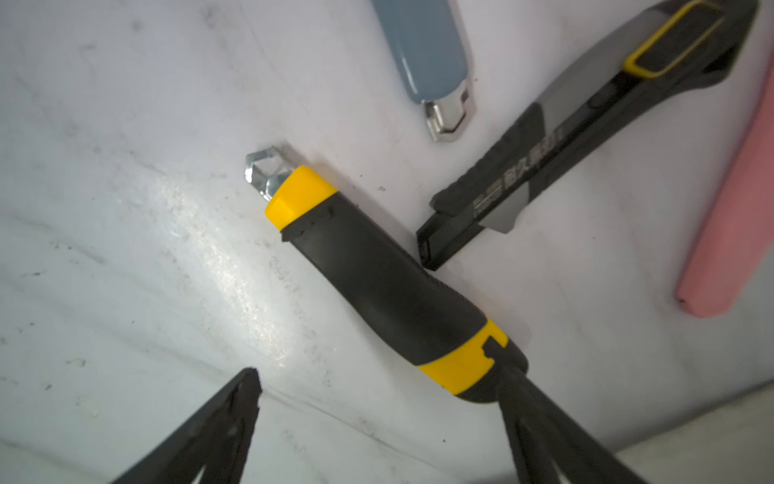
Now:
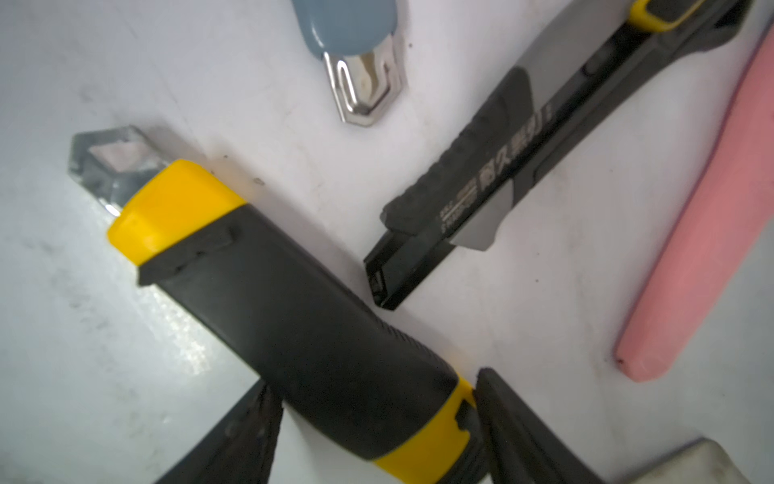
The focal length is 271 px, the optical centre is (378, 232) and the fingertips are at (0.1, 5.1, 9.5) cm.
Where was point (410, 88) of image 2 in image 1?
[479, 109]
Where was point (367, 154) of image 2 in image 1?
[451, 159]
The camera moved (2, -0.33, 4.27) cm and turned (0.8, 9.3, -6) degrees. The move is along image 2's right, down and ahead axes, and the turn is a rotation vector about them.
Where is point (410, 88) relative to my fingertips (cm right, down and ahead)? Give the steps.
Match in image 1: (479, 109)
Lens distortion: small
Corrected for the turn = (479, 109) rotated by (-0.8, -9.3, 6) degrees = (442, 128)
Shift in y = 128 - 88 = 40 px
Pixels from centre = 128 - 232 = -104 px
Depth = (focal length · move down - pixels from centre · move ahead) / shift = (271 · (-0.33) - (-104) · 4.27) / 40 = (-89.43 - (-444.08)) / 40 = 354.65 / 40 = 8.9 cm
Right of the camera ≈ 1.1 cm
Down from the camera ≈ -4.4 cm
From the fingertips = (right, down, depth) - fingertips = (1.1, -4.4, 8.9) - (0.1, 5.1, 9.5) = (1.0, -9.5, -0.6) cm
Between the fingers? no
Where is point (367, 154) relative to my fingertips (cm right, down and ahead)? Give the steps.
Match in image 1: (451, 159)
Lens distortion: small
Corrected for the turn = (451, 159) rotated by (-0.8, -9.3, 6) degrees = (412, 171)
Shift in x = 412 - 367 = 45 px
Pixels from centre = 412 - 378 = 34 px
Depth = (focal length · move right - pixels from centre · move ahead) / shift = (271 · 2 - 34 · 4.27) / 45 = (542 - 145.18) / 45 = 396.82 / 45 = 8.8 cm
Right of the camera = (x - centre x) · depth / focal length = (367 - 378) · 8.8 / 271 = -0.4 cm
Down from the camera = (y - centre y) · depth / focal length = (154 - 232) · 8.8 / 271 = -2.5 cm
From the fingertips = (right, down, depth) - fingertips = (-0.4, -2.5, 8.8) - (0.1, 5.1, 9.5) = (-0.5, -7.6, -0.7) cm
Between the fingers? no
